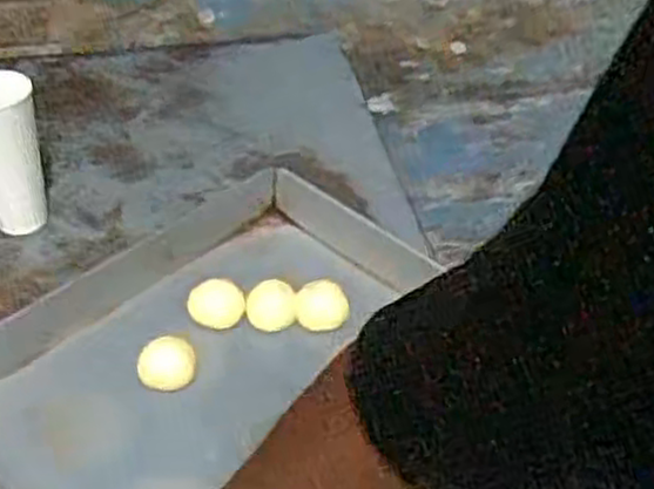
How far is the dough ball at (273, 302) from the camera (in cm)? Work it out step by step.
Endpoints: (270, 278), (270, 332)
True span ≈ 5.3 cm
Span in the image = 332 - 278 = 54 px
Focal length ≈ 870 px
Depth = focal length × true span / span in the image = 870 × 5.3 / 54 = 85.4 cm
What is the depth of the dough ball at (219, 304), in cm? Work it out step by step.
Endpoints: (185, 304), (245, 304)
True span ≈ 5.9 cm
Span in the image = 245 - 185 = 60 px
Depth = focal length × true span / span in the image = 870 × 5.9 / 60 = 85.5 cm
